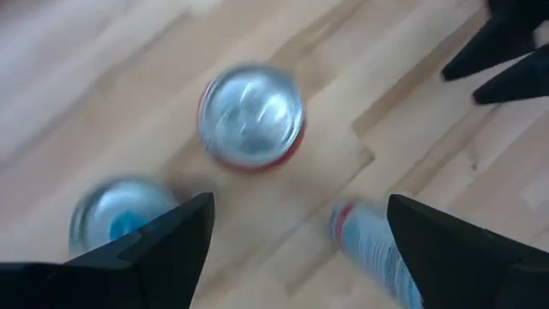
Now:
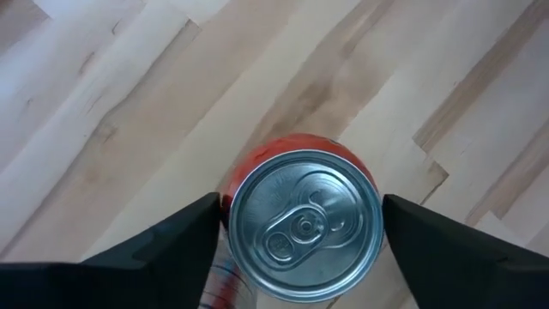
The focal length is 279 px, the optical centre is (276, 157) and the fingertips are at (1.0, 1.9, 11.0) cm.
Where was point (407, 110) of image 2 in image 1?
[348, 103]
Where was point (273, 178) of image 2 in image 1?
[238, 79]
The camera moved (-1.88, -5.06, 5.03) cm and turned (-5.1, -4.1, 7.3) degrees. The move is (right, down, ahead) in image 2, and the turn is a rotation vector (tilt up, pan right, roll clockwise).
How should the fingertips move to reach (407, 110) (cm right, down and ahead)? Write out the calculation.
Same point in image 1: (348, 103)
Lens distortion: small
Corrected for the turn = (348, 103) rotated by (5.1, 4.1, -7.3) degrees = (362, 65)
Shift in x = 362 - 407 = -45 px
Pixels from centre = 362 - 276 = 86 px
Depth = (focal length * move right - pixels from centre * move ahead) / shift = (279 * (-1.88) - 86 * 5.03) / (-45) = (-524.52 - 432.58) / (-45) = -957.1 / (-45) = 21.3 cm
Right of the camera = (x - centre x) * depth / focal length = (407 - 276) * 21.3 / 279 = 10.0 cm
Down from the camera = (y - centre y) * depth / focal length = (110 - 157) * 21.3 / 279 = -3.6 cm
Offset = (right, down, depth) - fingertips = (10.0, -3.6, 21.3) - (1.0, 1.9, 11.0) = (9.0, -5.5, 10.3) cm
Would the fingertips close on that exact spot? no
